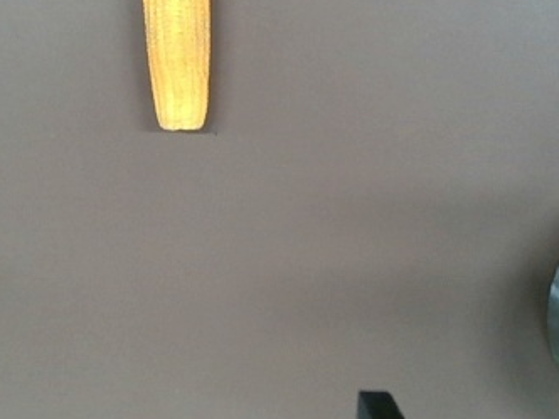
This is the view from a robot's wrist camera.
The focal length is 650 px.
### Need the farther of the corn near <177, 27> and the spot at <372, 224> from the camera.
spot at <372, 224>

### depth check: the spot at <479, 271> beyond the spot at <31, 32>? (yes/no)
yes

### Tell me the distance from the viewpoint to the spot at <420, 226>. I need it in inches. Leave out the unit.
22.8

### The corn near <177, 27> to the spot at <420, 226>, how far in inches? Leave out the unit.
10.5

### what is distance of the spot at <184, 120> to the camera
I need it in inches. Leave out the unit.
19.7

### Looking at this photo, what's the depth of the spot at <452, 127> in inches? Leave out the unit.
22.0

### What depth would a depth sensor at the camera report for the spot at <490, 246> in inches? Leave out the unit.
23.2

